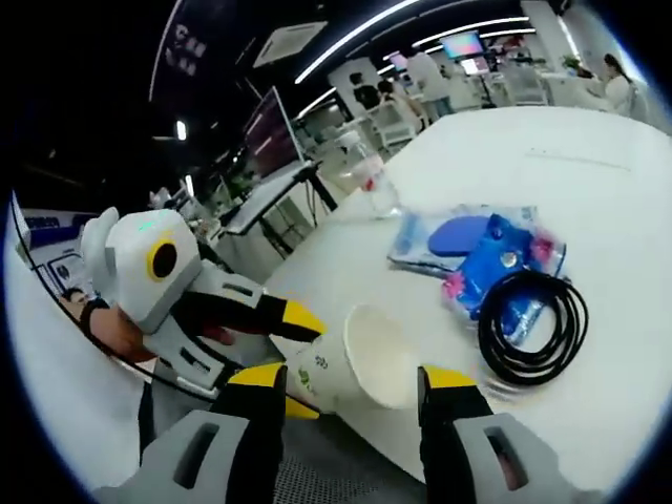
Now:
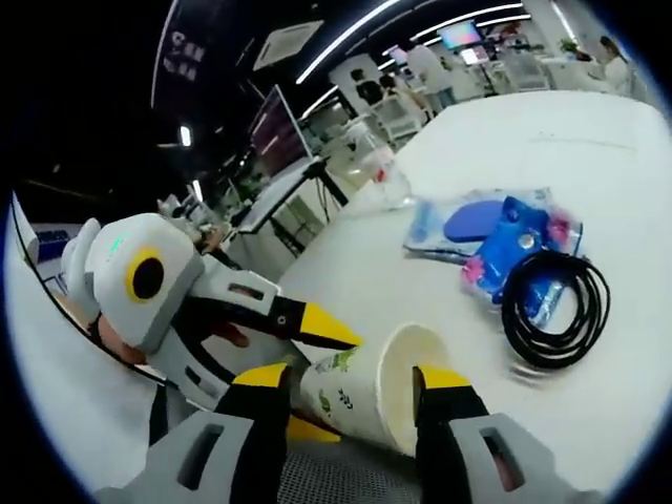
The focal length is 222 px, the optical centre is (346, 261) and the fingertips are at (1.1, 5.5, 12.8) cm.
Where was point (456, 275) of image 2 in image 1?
[437, 289]
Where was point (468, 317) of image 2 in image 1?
[446, 332]
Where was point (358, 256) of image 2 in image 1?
[344, 263]
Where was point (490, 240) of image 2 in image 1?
[473, 256]
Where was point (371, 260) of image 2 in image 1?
[356, 268]
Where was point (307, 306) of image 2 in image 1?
[287, 303]
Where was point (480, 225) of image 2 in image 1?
[464, 240]
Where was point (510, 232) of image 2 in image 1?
[493, 249]
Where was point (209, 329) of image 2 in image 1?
[202, 325]
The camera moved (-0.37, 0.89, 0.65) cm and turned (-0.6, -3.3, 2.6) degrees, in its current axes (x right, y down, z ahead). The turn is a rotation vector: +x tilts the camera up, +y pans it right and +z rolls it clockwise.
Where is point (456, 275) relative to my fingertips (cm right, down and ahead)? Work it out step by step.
Same point in image 1: (437, 289)
Lens distortion: small
Without the rotation = (437, 289) rotated by (0.6, 3.3, -2.6) degrees = (453, 283)
Disparity in y = 283 − 275 = 8 px, too small to triangulate
Depth ≈ 23.7 cm
Right of the camera ≈ 12.8 cm
Down from the camera ≈ 1.7 cm
Offset = (right, down, depth) − fingertips = (12.8, 1.7, 23.7) − (1.1, 5.5, 12.8) = (11.7, -3.8, 10.9) cm
Between the fingers? no
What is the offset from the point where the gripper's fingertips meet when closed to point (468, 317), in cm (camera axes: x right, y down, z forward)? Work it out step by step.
Same point in image 1: (446, 332)
Lens distortion: too large to triangulate
Depth ≈ 19.3 cm
Right of the camera ≈ 12.2 cm
Down from the camera ≈ 5.6 cm
Offset = (right, down, depth) − fingertips = (12.2, 5.6, 19.3) − (1.1, 5.5, 12.8) = (11.1, 0.1, 6.5) cm
Between the fingers? no
